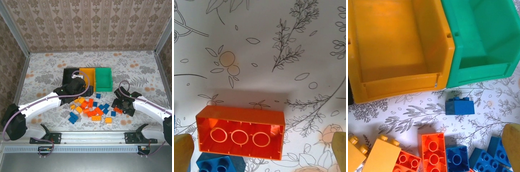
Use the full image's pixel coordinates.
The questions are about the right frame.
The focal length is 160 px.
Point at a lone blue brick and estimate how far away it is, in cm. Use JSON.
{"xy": [459, 106], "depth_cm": 22.1}
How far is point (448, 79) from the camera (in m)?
0.22
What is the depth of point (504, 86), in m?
0.29
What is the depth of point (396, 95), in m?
0.20
